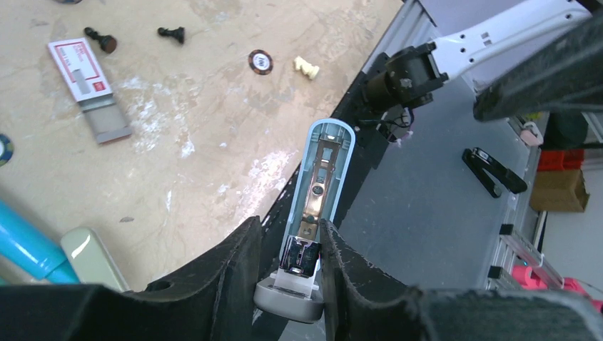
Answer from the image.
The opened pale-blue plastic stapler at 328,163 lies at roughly 18.8 centimetres from the camera.
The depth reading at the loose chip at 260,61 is 47.1 centimetres.
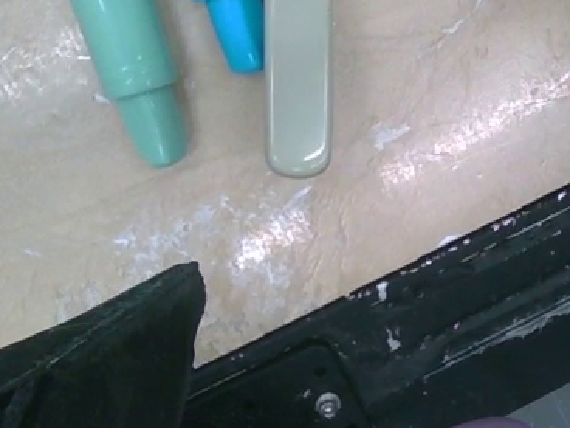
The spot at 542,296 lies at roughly 35.9 centimetres from the camera.
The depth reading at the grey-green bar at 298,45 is 27.7 centimetres.
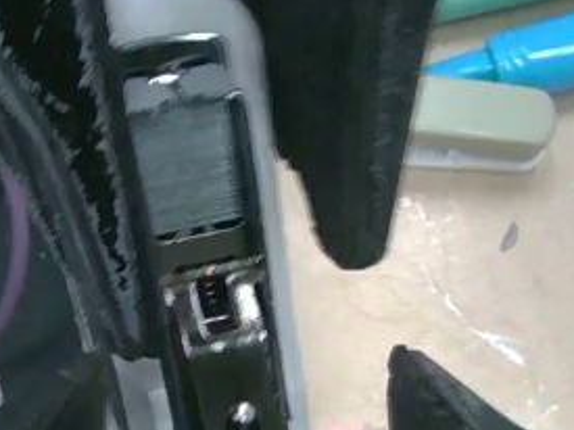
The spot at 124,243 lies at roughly 10.4 centimetres from the camera.
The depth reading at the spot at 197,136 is 10.9 centimetres.
